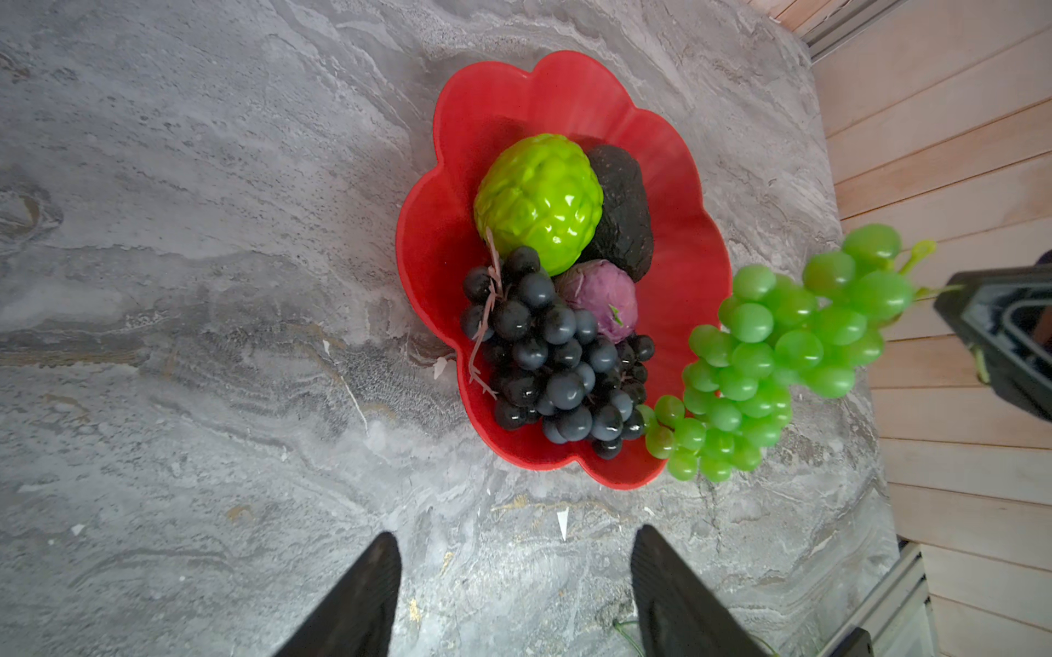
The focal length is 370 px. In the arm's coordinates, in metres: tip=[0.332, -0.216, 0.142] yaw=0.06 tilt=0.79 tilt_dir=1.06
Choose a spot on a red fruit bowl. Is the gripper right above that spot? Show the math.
Red fruit bowl: pixel (502, 103)
Spot straight below the gripper: (401, 475)
Offset right in the image ≈ 0.039 m
Offset up in the image ≈ 0.199 m
Image right, in the arm's axes = (cos(yaw), sin(yaw)) = (cos(0.06), sin(0.06)) = (0.998, 0.060)
Image up, in the arm's axes = (-sin(yaw), cos(yaw)) = (-0.060, 0.998)
Move = offset right × image right + offset up × image up = 0.039 × (0.998, 0.060) + 0.199 × (-0.060, 0.998) = (0.027, 0.201) m
Goal = tip + move = (0.332, -0.216) + (0.027, 0.201) = (0.359, -0.015) m
Distance to move = √(0.027² + 0.201²) = 0.203 m
Lined up (within 0.02 m)? 0.203 ≥ 0.02, so no
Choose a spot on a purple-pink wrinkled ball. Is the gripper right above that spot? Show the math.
Purple-pink wrinkled ball: pixel (597, 288)
Spot straight below the gripper: (401, 475)
Offset right in the image ≈ 0.097 m
Offset up in the image ≈ 0.099 m
Image right, in the arm's axes = (cos(yaw), sin(yaw)) = (cos(0.06), sin(0.06)) = (0.998, 0.060)
Image up, in the arm's axes = (-sin(yaw), cos(yaw)) = (-0.060, 0.998)
Move = offset right × image right + offset up × image up = 0.097 × (0.998, 0.060) + 0.099 × (-0.060, 0.998) = (0.091, 0.105) m
Goal = tip + move = (0.332, -0.216) + (0.091, 0.105) = (0.423, -0.111) m
Distance to move = √(0.091² + 0.105²) = 0.139 m
Lined up (within 0.02 m)? 0.139 ≥ 0.02, so no
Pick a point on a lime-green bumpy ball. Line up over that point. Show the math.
Lime-green bumpy ball: pixel (538, 199)
Spot straight below the gripper: (401, 475)
Offset right in the image ≈ 0.047 m
Offset up in the image ≈ 0.132 m
Image right, in the arm's axes = (cos(yaw), sin(yaw)) = (cos(0.06), sin(0.06)) = (0.998, 0.060)
Image up, in the arm's axes = (-sin(yaw), cos(yaw)) = (-0.060, 0.998)
Move = offset right × image right + offset up × image up = 0.047 × (0.998, 0.060) + 0.132 × (-0.060, 0.998) = (0.039, 0.135) m
Goal = tip + move = (0.332, -0.216) + (0.039, 0.135) = (0.371, -0.081) m
Distance to move = √(0.039² + 0.135²) = 0.141 m
Lined up to begin with (within 0.02 m)? 0.141 ≥ 0.02, so no
